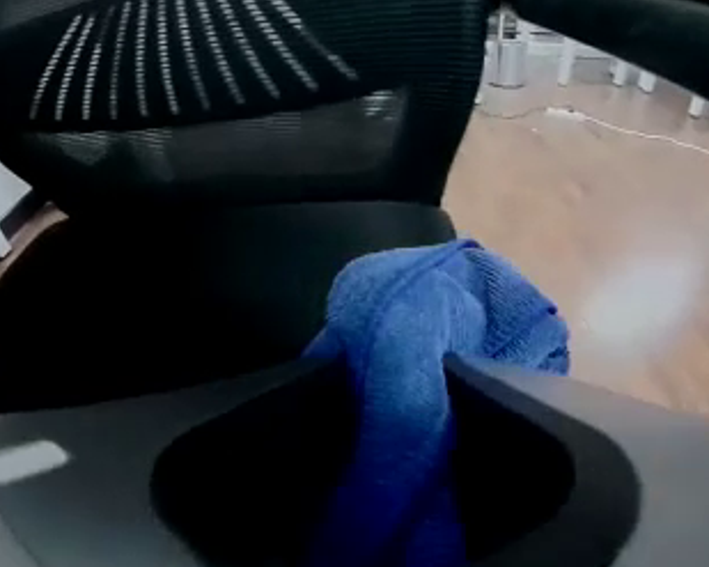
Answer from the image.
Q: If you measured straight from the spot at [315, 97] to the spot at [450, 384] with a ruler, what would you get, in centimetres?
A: approx. 21.5 cm
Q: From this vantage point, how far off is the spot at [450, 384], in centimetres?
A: approx. 9.1 cm
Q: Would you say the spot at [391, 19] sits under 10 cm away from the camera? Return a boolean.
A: false
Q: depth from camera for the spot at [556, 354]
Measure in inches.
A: approx. 4.3 in
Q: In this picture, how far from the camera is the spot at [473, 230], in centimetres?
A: approx. 99.1 cm
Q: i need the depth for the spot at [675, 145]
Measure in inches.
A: approx. 45.9 in
